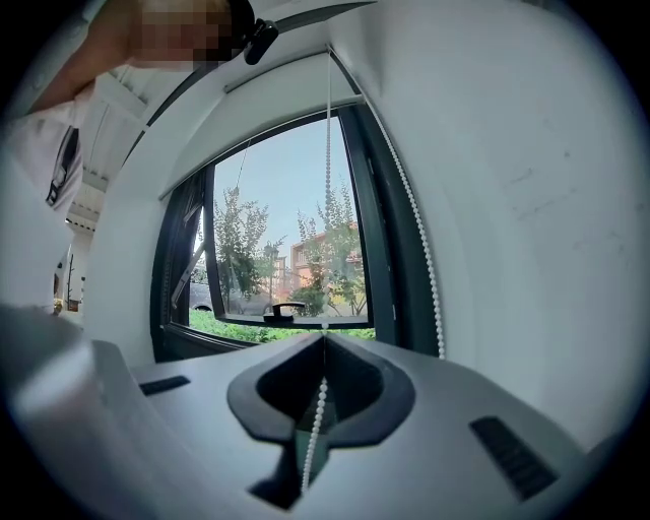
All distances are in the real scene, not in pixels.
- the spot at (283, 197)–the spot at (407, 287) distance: 19.4 inches
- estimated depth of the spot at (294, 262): 20.1 inches
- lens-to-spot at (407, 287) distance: 7.3 inches
